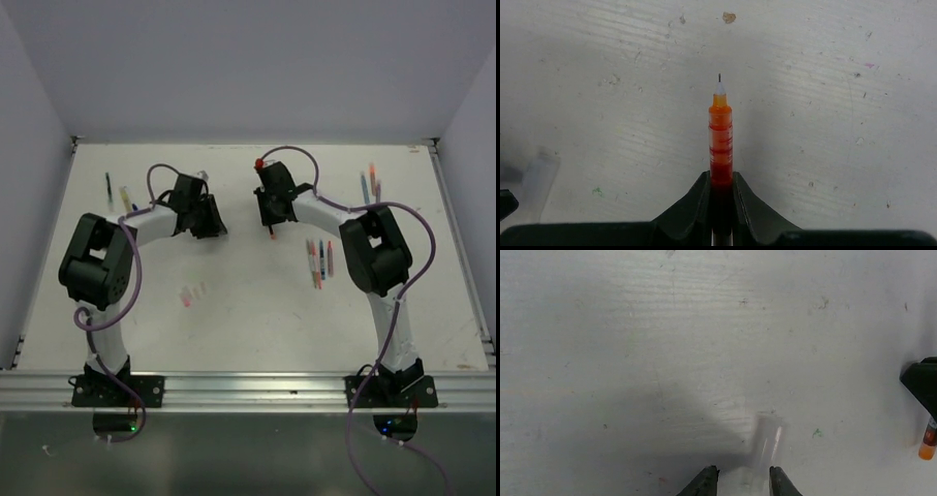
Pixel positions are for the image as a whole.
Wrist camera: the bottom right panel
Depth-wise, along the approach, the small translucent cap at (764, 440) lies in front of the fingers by 0.018m.
